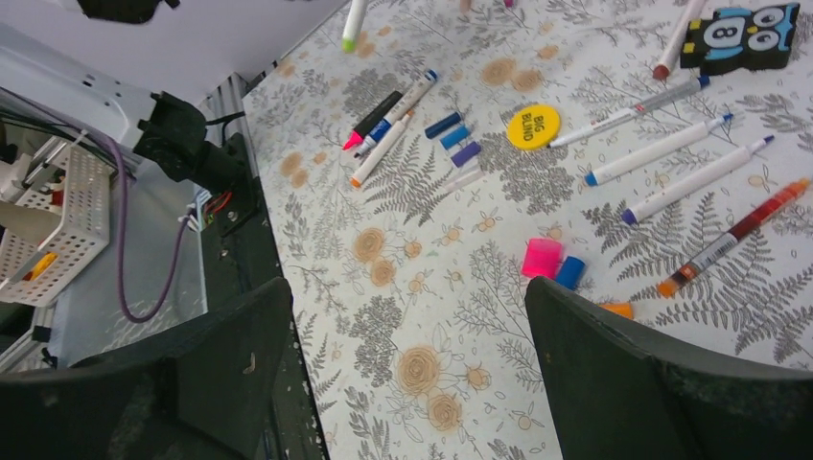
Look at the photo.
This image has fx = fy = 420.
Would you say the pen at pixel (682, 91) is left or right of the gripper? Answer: right
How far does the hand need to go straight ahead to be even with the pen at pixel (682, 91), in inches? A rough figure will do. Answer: 9
